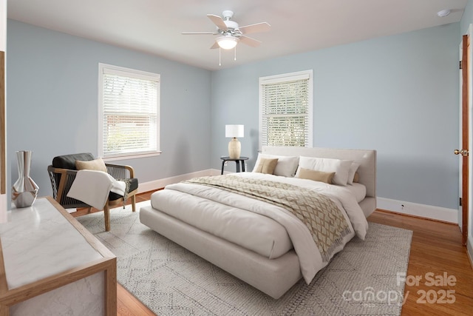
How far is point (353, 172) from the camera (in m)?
3.371
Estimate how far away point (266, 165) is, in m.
3.855
